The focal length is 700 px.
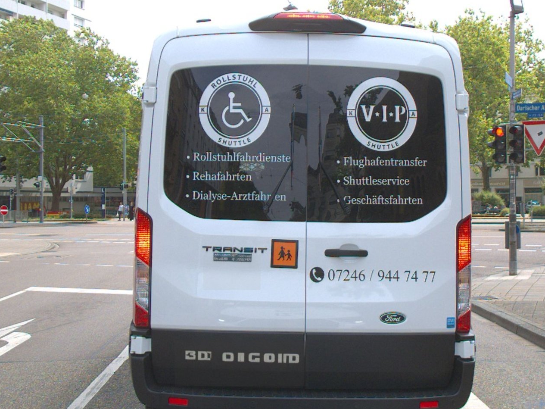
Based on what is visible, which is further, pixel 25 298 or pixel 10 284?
pixel 10 284

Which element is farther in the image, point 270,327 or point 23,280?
point 23,280

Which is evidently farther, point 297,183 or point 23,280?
point 23,280

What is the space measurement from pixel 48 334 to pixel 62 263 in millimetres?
11110

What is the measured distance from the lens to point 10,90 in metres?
79.0

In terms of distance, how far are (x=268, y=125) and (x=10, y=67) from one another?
76.9m

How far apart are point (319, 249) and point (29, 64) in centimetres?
7412

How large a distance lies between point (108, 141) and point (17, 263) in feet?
187

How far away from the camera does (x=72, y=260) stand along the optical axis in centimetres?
1975

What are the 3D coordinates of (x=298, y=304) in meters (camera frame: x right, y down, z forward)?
(0.14, 0.51, 3.74)

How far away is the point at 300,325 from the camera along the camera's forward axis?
3.68 metres

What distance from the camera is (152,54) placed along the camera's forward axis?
375 cm

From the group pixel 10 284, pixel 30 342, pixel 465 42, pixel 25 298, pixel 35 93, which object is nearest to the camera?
pixel 465 42

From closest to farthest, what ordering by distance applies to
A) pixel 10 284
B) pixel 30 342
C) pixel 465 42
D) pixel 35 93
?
1. pixel 465 42
2. pixel 30 342
3. pixel 10 284
4. pixel 35 93

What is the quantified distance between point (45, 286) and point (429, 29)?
11352 millimetres

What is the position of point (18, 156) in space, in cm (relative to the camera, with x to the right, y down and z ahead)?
(-2656, -475, 7317)

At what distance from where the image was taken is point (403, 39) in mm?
3945

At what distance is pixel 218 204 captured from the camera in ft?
12.6

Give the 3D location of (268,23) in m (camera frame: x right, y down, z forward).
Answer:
(-0.02, -0.94, 3.78)

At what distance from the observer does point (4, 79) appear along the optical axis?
247 ft

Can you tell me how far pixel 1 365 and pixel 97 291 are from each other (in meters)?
5.86

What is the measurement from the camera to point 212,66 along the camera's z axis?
12.7 feet

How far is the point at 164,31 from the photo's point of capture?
3948 millimetres
